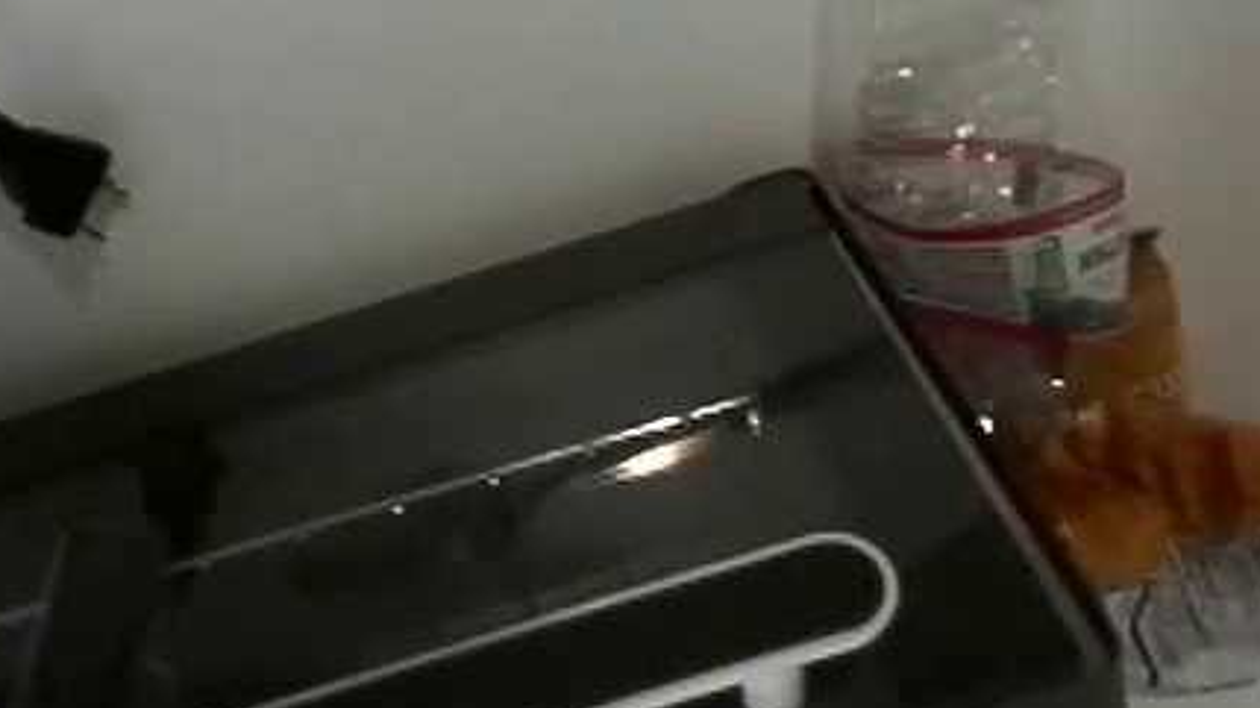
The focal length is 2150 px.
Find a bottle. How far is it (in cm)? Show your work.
Pixel: (967, 168)
Endpoints: (818, 144), (1087, 115)
Span in the image = sqrt((1087 - 818)**2 + (144 - 115)**2) = 271 px
True span ~ 7.5 cm
Depth = focal length * true span / span in the image = 2150 * 7.5 / 271 = 59.5 cm
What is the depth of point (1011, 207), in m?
0.574
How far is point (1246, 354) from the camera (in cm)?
63.6
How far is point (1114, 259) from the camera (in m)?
0.550
